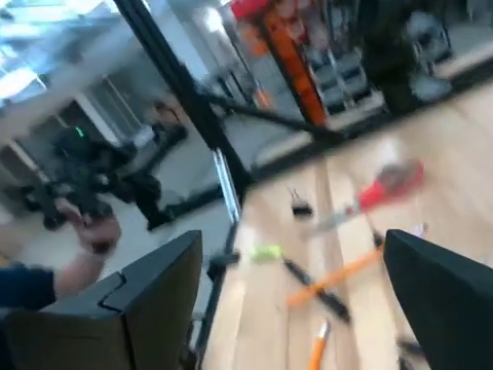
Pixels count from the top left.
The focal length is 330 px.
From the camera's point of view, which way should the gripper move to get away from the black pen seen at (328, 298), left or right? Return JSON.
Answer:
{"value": "left"}
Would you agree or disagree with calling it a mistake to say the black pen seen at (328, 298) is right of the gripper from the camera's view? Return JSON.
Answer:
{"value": "disagree"}
